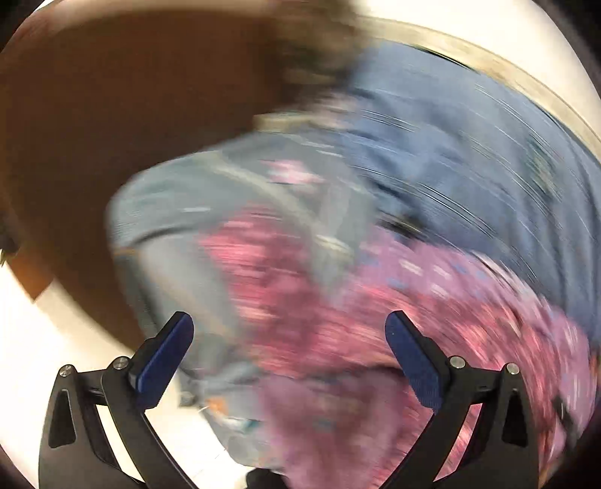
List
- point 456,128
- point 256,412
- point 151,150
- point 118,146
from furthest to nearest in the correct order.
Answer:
point 456,128 → point 151,150 → point 118,146 → point 256,412

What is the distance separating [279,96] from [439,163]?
39.6 centimetres

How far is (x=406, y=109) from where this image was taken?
1.331 ft

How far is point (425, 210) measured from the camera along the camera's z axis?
17.36 inches

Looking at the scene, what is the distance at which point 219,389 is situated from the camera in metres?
0.23

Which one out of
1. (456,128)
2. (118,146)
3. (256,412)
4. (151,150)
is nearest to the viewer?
(256,412)

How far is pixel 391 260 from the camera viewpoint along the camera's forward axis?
383 millimetres

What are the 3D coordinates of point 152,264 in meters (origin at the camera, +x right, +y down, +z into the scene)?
(-0.153, 0.020, 0.226)

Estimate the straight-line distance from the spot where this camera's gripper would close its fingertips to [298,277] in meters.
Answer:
0.14

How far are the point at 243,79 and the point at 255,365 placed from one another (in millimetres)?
484

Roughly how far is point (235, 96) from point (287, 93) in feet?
0.52

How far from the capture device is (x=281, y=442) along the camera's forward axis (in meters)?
0.18

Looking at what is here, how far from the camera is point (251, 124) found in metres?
0.45

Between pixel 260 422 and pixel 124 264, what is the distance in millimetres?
246

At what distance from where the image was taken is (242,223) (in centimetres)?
28.8

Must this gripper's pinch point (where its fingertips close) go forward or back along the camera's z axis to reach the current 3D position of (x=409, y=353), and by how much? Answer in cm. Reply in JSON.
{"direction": "back", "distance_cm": 4.6}

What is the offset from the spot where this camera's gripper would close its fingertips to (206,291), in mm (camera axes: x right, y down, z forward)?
(-87, 13, 102)

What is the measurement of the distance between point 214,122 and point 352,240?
33.1cm

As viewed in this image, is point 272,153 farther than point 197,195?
Yes

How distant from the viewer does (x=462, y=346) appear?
0.840 ft

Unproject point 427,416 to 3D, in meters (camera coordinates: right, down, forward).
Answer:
(0.176, 0.216, 0.194)

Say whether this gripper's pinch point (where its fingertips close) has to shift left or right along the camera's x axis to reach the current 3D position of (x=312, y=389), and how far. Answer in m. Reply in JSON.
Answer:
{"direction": "right", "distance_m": 0.028}

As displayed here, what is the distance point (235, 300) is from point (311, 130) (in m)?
0.45

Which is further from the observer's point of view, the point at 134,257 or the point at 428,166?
the point at 428,166

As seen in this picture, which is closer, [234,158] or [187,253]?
[187,253]

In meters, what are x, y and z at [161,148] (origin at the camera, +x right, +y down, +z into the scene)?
(-0.206, -0.159, 0.310)

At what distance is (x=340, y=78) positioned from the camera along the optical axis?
481 mm
